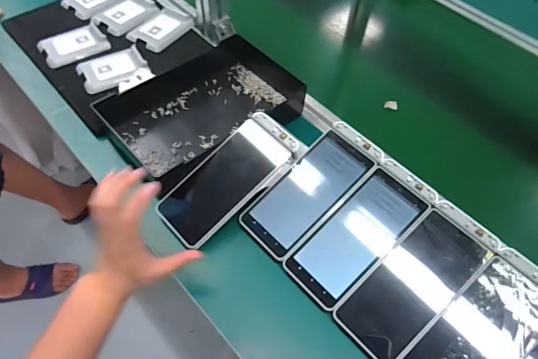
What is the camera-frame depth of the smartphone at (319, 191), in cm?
45.6
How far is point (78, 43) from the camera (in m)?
0.613
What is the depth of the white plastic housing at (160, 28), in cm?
65.1
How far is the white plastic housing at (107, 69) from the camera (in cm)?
59.0
